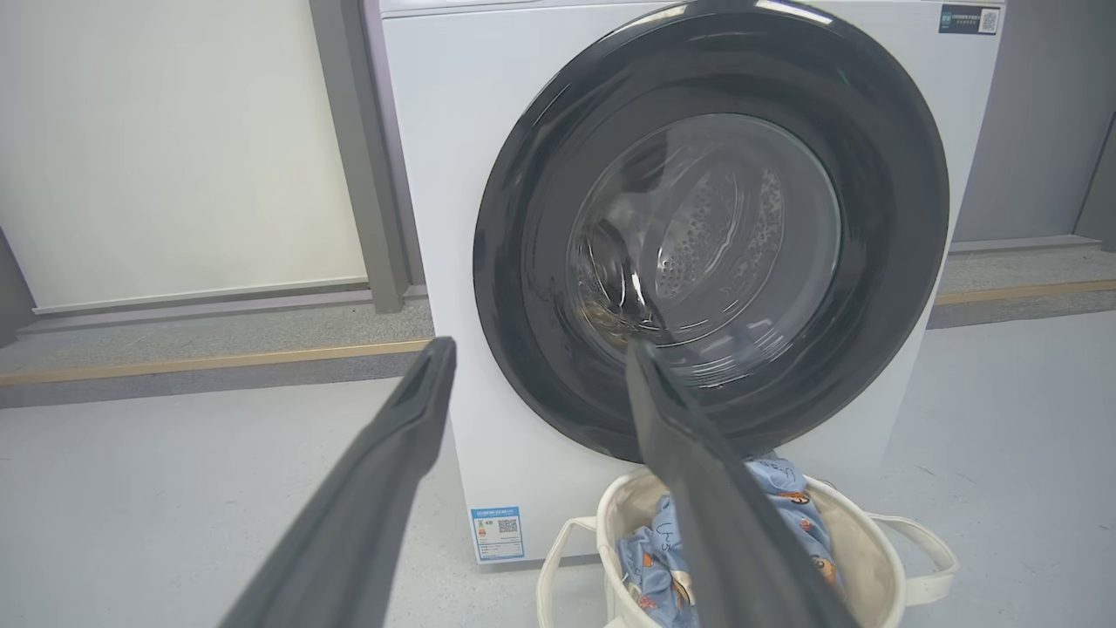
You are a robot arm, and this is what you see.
Grasp planning: width of the blue label sticker at <498, 530>? Measure in mm. A rough figure will do. Spell it out.
Sixty-three millimetres

